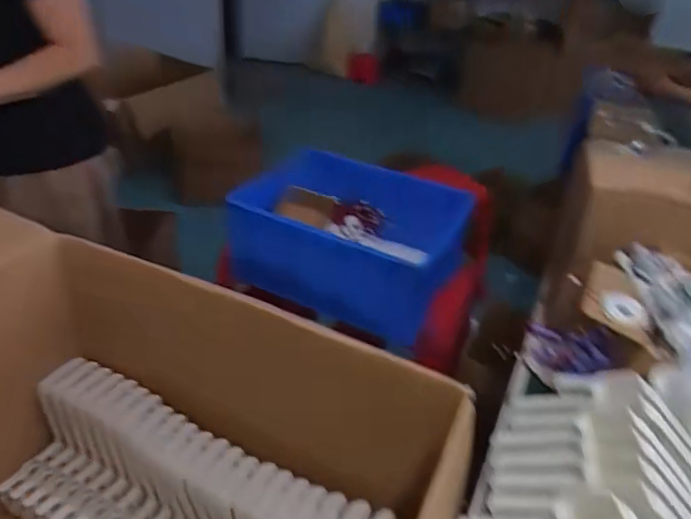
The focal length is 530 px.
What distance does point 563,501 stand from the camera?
525mm

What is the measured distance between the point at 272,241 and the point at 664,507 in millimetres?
1056

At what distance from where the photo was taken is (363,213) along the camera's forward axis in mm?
1511

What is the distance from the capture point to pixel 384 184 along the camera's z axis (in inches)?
56.22

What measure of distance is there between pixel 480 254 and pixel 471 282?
0.334 ft

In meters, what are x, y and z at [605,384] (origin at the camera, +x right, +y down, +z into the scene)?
(0.306, 0.147, 0.630)

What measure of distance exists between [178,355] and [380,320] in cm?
69.2

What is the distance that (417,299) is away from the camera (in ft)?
4.265

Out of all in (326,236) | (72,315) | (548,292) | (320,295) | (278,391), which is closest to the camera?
(72,315)

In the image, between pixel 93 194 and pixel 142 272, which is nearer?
pixel 142 272

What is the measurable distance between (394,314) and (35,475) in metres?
0.815

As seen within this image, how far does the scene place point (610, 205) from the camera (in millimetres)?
765

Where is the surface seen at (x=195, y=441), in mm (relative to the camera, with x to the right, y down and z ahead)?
(-243, 295, 877)

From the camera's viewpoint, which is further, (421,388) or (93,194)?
(93,194)

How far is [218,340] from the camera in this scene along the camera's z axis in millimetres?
769

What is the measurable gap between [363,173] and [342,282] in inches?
12.33

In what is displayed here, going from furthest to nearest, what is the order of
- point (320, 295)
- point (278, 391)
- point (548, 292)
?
point (320, 295) → point (548, 292) → point (278, 391)

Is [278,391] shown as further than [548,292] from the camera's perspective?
No

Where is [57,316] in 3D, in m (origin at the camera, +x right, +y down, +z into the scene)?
(-0.390, 0.077, 0.729)

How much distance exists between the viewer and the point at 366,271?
1290 mm

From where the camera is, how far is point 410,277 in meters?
1.249

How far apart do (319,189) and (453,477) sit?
1042mm

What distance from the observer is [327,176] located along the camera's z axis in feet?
4.887
